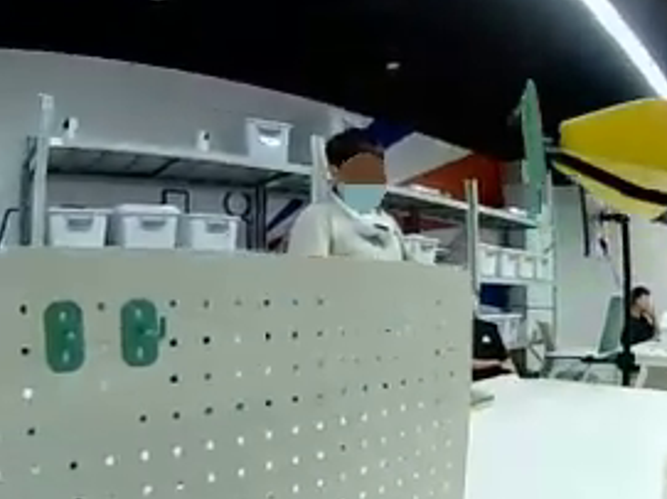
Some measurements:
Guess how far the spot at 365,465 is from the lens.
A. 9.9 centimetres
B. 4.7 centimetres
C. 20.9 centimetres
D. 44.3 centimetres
D.
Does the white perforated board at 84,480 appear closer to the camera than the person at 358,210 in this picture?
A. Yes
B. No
A.
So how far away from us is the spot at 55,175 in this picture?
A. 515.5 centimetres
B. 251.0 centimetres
B.
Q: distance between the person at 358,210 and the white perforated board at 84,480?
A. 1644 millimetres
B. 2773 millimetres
A.
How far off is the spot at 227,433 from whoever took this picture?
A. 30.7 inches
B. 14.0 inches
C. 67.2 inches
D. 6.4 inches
B.
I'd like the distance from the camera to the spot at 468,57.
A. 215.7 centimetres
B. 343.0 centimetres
B.
